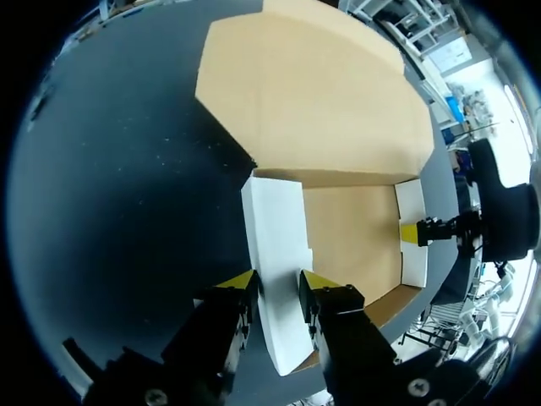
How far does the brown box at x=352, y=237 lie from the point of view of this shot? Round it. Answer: Close to 16 cm.
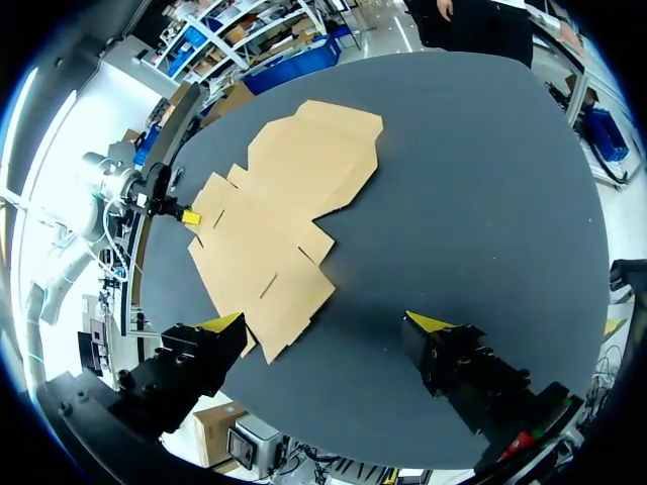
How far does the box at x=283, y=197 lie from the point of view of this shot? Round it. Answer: Close to 31 cm.
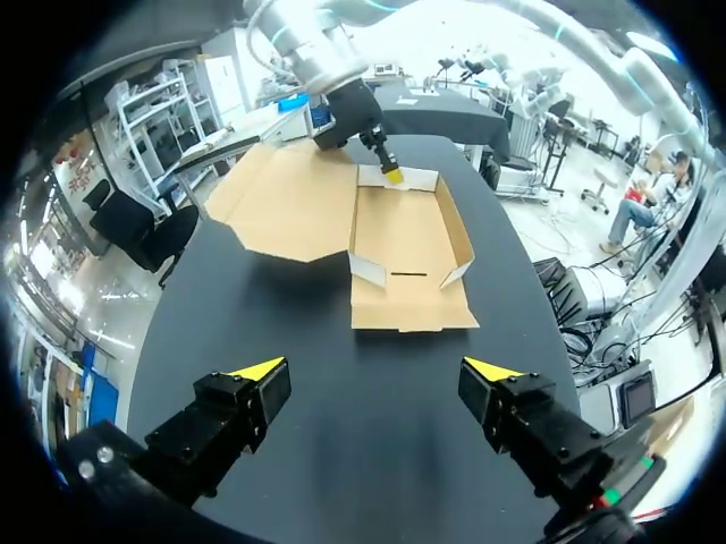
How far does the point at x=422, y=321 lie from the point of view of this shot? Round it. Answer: Close to 24 cm.
